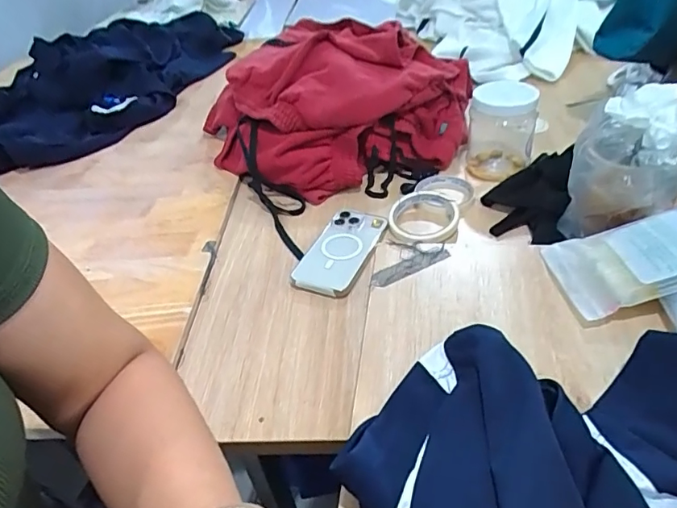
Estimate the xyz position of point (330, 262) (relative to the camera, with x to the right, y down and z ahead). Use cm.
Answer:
(-1.0, 1.1, 63.9)

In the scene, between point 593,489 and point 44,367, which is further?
point 593,489

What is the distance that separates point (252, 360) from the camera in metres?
0.546

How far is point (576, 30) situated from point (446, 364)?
94.8cm

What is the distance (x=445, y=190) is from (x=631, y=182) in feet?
0.918

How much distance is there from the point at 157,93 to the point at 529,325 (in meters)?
0.854

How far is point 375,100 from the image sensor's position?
74.5 centimetres

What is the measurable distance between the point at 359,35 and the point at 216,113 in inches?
11.38

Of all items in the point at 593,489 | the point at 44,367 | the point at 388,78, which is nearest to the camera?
the point at 44,367

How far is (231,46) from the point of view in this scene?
1253 millimetres

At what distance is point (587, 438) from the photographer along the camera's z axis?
369 mm

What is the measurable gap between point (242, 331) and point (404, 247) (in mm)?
213

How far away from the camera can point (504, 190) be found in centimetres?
72.1

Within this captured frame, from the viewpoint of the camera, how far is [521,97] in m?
0.694

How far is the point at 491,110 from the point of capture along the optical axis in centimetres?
69.7

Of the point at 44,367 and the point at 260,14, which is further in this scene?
the point at 260,14

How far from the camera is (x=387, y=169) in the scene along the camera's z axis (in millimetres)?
801

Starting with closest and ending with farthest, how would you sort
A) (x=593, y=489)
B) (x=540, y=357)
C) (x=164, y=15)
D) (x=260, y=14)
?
1. (x=593, y=489)
2. (x=540, y=357)
3. (x=164, y=15)
4. (x=260, y=14)

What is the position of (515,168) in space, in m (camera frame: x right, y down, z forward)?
(0.274, -0.133, 0.778)

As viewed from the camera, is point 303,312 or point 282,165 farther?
point 282,165

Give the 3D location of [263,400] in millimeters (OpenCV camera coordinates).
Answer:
(-75, 146, 503)

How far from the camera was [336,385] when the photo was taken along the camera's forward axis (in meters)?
0.510

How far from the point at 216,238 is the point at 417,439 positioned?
1.403 feet
